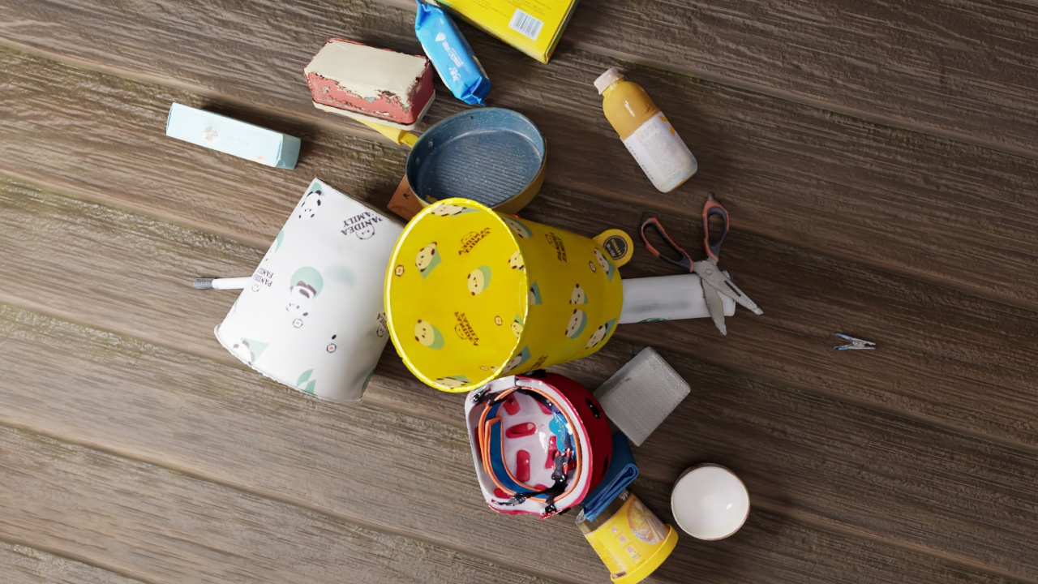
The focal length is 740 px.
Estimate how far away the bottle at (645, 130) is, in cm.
105.3
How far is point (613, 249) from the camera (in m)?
1.08
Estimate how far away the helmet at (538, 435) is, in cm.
105.9
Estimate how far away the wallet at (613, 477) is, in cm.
108.6
